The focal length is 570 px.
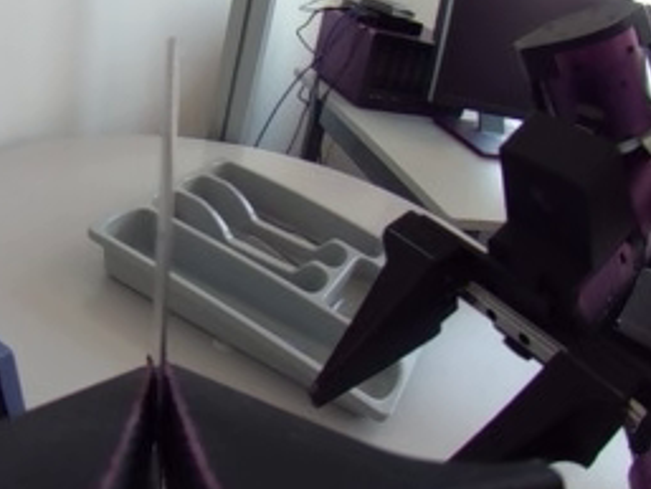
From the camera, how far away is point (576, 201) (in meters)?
0.197

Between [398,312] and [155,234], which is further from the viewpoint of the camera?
[155,234]

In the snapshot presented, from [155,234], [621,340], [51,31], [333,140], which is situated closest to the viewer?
[621,340]

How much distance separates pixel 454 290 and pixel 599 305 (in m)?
0.067

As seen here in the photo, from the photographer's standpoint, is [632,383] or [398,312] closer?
[632,383]

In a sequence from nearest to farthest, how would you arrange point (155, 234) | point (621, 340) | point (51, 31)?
point (621, 340)
point (155, 234)
point (51, 31)

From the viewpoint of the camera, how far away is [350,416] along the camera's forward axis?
534mm

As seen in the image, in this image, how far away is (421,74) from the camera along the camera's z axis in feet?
4.654

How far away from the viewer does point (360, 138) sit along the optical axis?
4.213ft

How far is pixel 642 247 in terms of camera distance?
0.790 feet

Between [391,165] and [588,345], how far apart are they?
0.977 metres

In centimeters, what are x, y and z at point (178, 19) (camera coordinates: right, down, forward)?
(-28.6, -47.0, 109.9)

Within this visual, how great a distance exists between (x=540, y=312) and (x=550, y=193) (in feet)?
0.159

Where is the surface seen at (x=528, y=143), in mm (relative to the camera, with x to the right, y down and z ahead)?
(79, -37, 209)

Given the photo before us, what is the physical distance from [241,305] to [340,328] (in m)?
0.113

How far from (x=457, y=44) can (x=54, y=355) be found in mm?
1038

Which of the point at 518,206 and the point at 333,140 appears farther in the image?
the point at 333,140

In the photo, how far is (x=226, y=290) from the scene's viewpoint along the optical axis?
622 millimetres

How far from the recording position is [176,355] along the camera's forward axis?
0.530 m

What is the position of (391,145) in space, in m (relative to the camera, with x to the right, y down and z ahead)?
(0.148, -0.210, 1.235)

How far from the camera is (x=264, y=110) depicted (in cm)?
145.4

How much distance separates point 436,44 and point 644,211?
1.032 metres

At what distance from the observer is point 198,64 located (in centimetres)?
125.5
